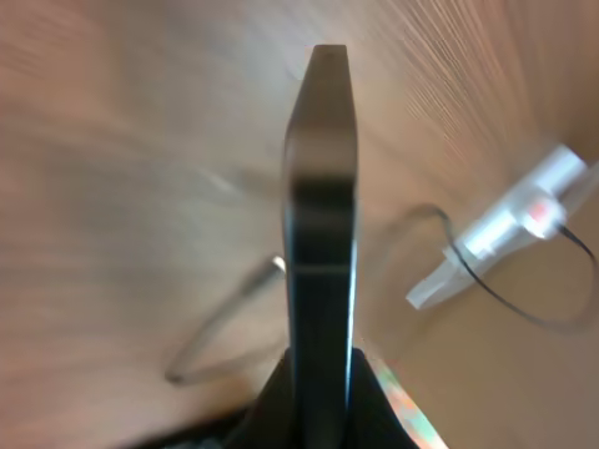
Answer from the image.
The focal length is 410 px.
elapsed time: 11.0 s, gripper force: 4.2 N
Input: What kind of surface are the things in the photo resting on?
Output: A brown, wood-look surface
Input: How far is the spot at (442, 359) from the point located at (323, 213) in inches?
Output: 37.5 inches
Input: I'd like the distance from the camera to the spot at (109, 263). (in inches)
Output: 7.8 inches
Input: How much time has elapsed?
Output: The elapsed time is 11.0 s.
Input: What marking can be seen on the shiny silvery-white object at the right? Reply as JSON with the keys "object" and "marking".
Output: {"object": "shiny silvery-white object", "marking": "a small reddish patch"}
Input: Tell me the distance from the camera to the spot at (442, 359). (in inches)
Output: 35.2 inches
Input: Does the spot at (372, 132) or the point located at (323, 213) sit farther from the camera?
Output: the spot at (372, 132)
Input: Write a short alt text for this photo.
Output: A blurry close view of a dark gripper finger above a brown surface, with a shiny silvery-white object and a thin dark cord to the right.
